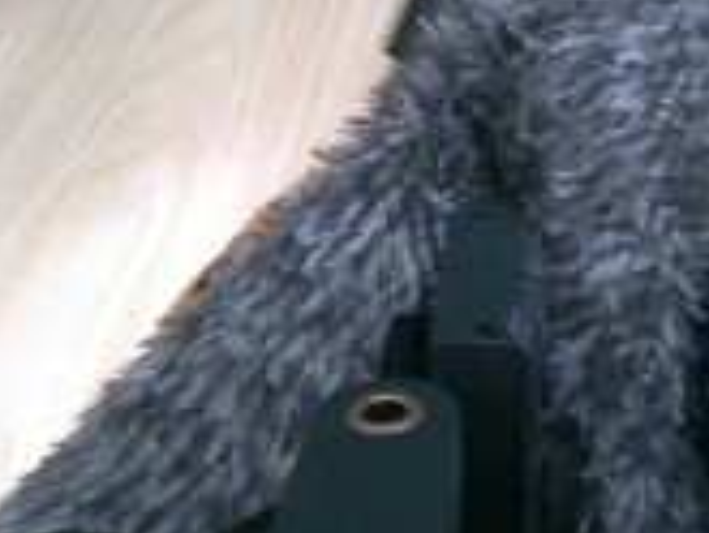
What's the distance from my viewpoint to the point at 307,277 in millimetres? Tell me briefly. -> Close to 93 millimetres.
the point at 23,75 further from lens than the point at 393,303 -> Yes.
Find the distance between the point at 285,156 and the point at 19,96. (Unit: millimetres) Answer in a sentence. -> It's about 87 millimetres.
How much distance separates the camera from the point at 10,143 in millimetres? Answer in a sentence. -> Its depth is about 297 millimetres.
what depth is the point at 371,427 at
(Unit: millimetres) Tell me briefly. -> Depth: 71 millimetres.
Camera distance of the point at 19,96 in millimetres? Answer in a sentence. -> It's about 306 millimetres away.
